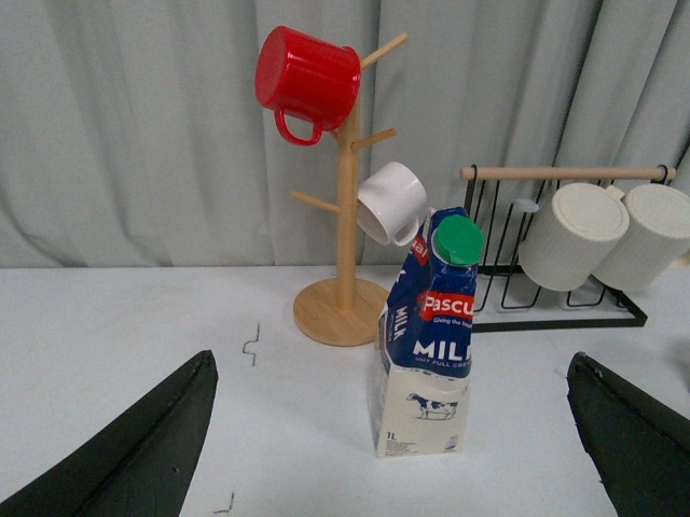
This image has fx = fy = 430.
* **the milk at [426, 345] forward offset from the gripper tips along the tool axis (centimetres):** 14
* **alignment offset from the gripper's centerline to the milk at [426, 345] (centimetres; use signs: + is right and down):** 4, 12
